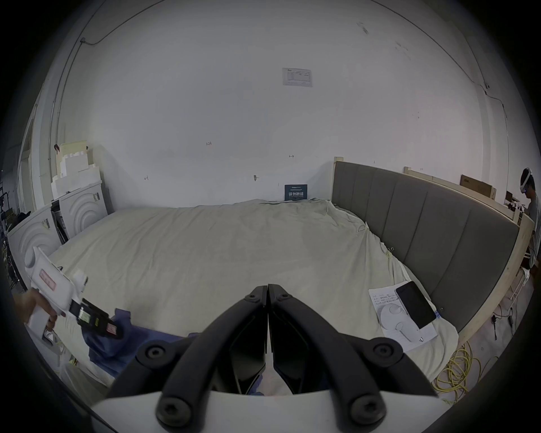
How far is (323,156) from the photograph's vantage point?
113.6 cm

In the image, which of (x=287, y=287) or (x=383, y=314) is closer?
(x=383, y=314)

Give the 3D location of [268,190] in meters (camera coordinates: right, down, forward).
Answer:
(-0.014, -0.205, 1.222)

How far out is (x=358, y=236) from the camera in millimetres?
612

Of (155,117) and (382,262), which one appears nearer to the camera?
(382,262)

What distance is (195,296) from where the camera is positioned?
38.9 cm

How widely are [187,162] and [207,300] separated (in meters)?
1.085

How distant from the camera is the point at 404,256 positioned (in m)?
0.415

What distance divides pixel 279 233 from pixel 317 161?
74.5 centimetres

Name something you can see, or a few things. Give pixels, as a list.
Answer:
- shirt (137,340)
- person (530,211)
- phone (414,304)
- grey headboard (439,230)

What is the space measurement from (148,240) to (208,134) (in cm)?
84.7

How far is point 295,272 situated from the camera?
47.4 centimetres

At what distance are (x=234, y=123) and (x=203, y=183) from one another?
517 millimetres

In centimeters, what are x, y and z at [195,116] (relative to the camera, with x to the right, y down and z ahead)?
(-57.2, -75.6, 97.0)

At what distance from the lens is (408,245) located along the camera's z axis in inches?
15.81

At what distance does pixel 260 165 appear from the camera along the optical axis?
1.150 metres

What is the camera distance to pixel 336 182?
1.049 metres

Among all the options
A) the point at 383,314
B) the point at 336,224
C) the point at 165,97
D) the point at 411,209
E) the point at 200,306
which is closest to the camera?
the point at 383,314
